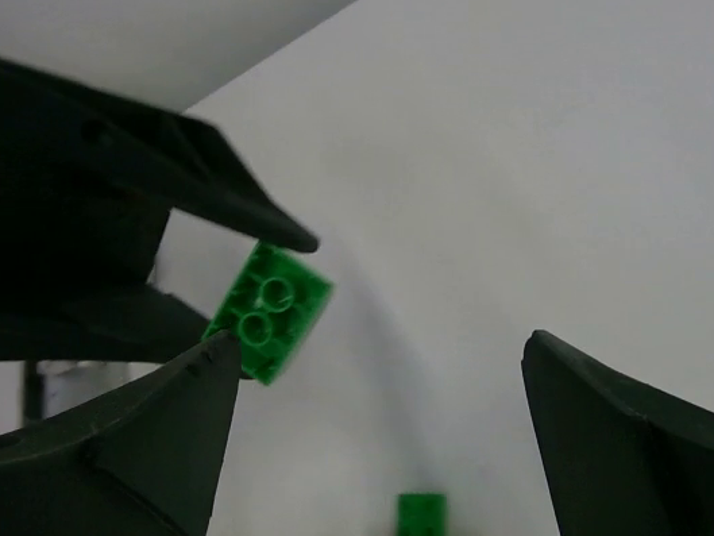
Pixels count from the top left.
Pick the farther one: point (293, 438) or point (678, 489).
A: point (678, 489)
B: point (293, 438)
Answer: B
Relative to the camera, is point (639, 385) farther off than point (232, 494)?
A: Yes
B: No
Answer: B
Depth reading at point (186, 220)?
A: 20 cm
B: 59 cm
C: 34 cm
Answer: B
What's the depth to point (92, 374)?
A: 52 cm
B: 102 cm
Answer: A
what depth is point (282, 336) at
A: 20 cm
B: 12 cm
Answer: A
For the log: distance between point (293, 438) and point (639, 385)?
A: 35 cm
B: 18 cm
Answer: A
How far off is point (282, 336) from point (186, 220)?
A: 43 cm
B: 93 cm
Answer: A
